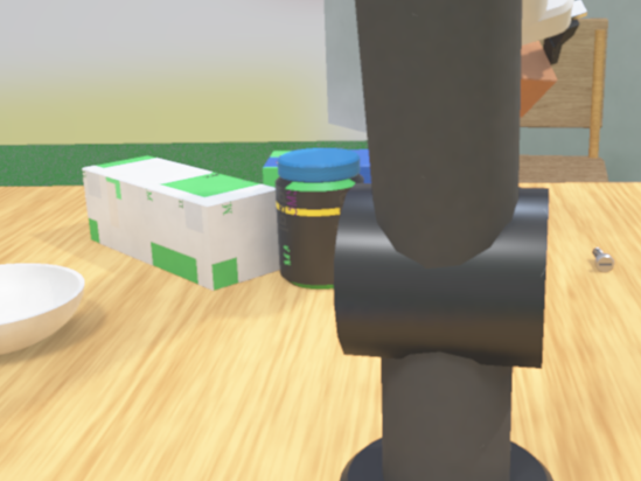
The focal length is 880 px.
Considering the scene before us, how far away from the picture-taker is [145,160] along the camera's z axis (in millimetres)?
873

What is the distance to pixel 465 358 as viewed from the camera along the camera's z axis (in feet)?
1.120

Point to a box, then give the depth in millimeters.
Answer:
[183,220], 730 millimeters

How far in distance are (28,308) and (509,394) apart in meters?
0.439

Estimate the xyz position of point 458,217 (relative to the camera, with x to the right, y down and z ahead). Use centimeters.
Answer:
(4.9, -0.8, 31.1)

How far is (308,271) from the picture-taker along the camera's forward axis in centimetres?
70.6

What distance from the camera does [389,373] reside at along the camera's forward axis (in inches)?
14.17

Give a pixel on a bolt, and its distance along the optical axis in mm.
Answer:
(603,260), 724 mm

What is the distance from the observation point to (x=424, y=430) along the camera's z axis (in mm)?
354

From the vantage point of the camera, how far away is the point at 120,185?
0.799 metres

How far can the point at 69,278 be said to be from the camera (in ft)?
2.210

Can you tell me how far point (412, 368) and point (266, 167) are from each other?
513 mm

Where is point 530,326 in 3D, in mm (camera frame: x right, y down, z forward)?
(77, 31, 321)

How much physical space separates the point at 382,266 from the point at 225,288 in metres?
0.409

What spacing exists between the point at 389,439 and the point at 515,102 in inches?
6.02

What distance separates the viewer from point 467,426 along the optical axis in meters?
0.350
